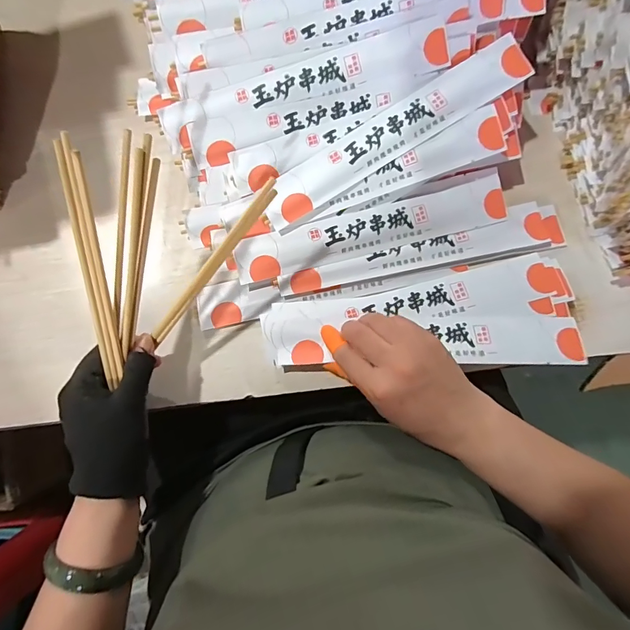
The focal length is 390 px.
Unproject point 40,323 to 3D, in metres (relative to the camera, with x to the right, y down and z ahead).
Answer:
(-0.294, 0.008, 0.397)

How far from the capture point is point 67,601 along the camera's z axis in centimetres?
28.9

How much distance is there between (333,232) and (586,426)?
1.059 m

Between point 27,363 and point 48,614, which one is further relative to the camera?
point 27,363

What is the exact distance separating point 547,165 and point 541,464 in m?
0.304

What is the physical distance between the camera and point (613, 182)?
0.384 metres

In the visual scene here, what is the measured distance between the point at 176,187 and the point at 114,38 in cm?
23.1

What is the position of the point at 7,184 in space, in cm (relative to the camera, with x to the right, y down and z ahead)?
(-35.3, -15.1, 40.5)

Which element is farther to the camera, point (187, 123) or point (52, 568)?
point (187, 123)

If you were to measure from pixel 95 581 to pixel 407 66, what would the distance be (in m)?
0.499

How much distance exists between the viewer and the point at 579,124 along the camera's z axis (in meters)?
0.411

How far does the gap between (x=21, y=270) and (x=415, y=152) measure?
0.426 m

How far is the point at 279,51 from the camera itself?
340mm

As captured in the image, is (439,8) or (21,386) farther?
(21,386)

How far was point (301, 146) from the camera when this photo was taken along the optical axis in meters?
0.366

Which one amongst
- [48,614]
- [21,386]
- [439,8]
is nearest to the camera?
[48,614]

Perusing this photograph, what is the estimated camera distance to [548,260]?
1.320 ft

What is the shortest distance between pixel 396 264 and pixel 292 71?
0.693ft

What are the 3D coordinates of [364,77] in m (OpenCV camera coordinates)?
(0.046, -0.227, 0.352)

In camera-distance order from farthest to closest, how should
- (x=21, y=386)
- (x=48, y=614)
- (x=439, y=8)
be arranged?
(x=21, y=386)
(x=439, y=8)
(x=48, y=614)

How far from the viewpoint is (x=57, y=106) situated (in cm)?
41.8

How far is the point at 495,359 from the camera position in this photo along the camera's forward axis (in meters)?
0.376

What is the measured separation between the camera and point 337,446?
0.365 m
